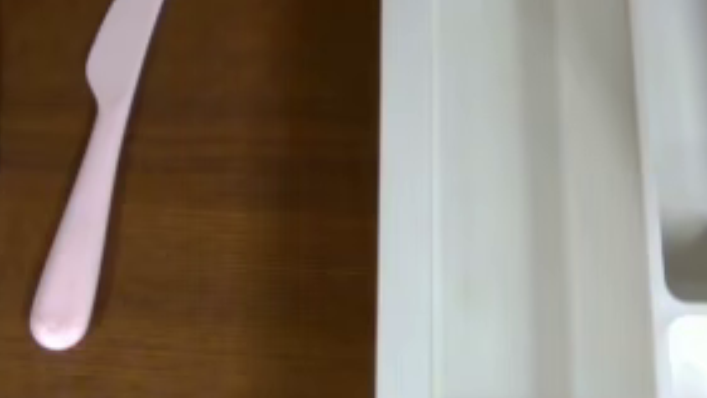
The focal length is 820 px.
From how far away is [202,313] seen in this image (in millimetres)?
310

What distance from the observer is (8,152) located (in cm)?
31.6

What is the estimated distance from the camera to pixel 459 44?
337mm

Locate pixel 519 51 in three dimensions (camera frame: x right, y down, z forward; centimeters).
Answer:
(6.9, -6.1, 33.8)

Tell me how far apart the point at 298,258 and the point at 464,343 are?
7.0 cm

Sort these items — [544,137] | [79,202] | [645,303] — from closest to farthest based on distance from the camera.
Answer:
1. [645,303]
2. [79,202]
3. [544,137]

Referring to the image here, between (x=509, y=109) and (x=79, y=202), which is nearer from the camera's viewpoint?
(x=79, y=202)

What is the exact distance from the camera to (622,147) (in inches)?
11.50

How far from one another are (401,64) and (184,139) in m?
0.095

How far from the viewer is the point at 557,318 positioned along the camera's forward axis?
0.317 metres

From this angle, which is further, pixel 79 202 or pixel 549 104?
pixel 549 104

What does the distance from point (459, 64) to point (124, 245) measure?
0.152 m

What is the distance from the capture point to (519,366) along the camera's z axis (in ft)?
1.027

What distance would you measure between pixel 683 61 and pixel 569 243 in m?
0.094

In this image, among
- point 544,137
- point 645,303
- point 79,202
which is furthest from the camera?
point 544,137

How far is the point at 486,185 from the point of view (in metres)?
0.326

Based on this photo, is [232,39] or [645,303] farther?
[232,39]

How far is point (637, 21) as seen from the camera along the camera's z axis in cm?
29.2

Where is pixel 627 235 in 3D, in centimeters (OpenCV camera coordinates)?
(9.5, 1.2, 28.8)

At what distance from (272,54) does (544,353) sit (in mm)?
158

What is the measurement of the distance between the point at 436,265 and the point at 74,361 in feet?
0.460

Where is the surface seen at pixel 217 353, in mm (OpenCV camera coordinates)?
(-51, 57, 307)

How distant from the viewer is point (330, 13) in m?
0.337
